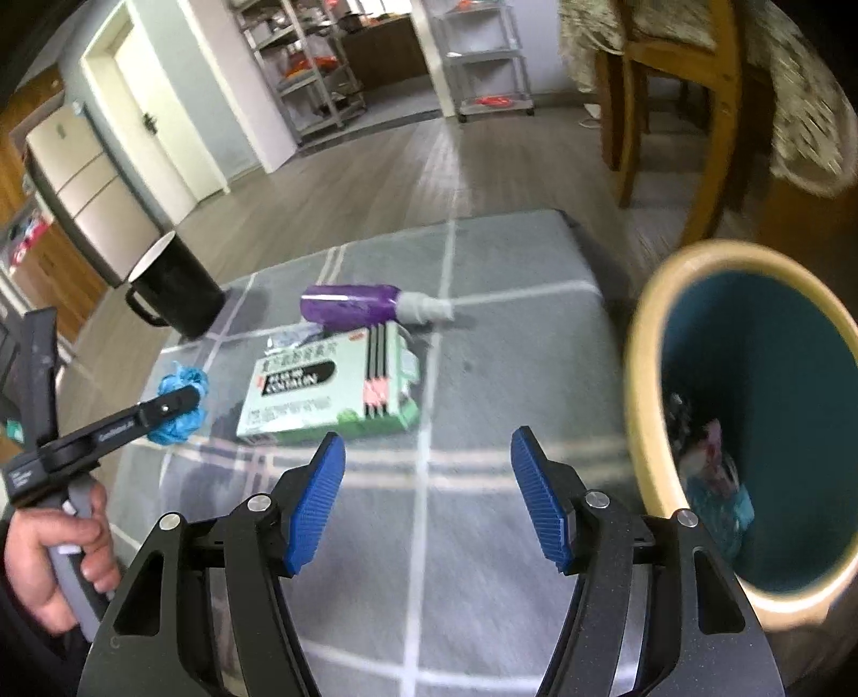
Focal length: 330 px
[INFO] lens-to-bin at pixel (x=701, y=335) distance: 213mm
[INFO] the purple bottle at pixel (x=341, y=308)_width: 28mm
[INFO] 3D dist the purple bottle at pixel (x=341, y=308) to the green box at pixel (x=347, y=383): 66mm
